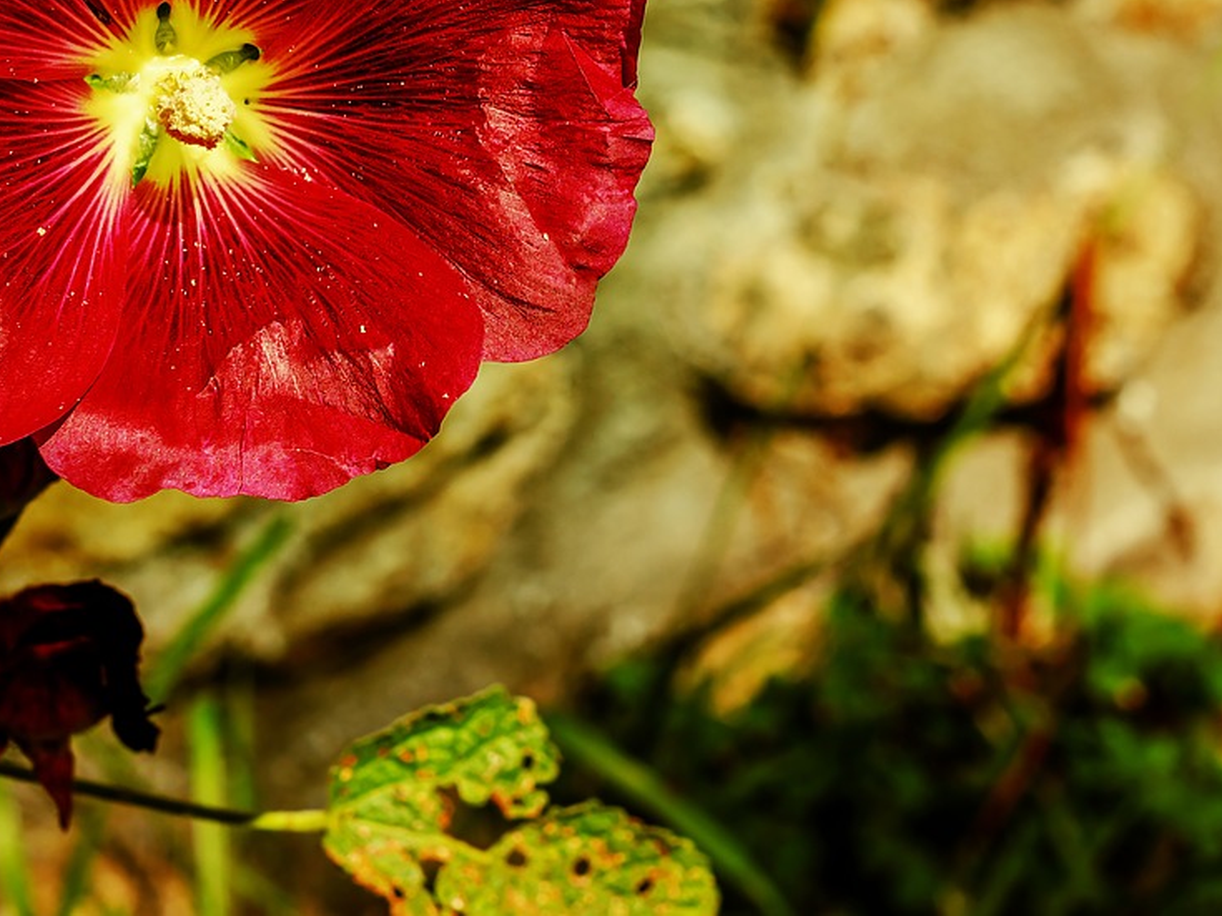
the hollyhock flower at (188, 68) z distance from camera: 313 millimeters
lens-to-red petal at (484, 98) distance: 301 millimeters
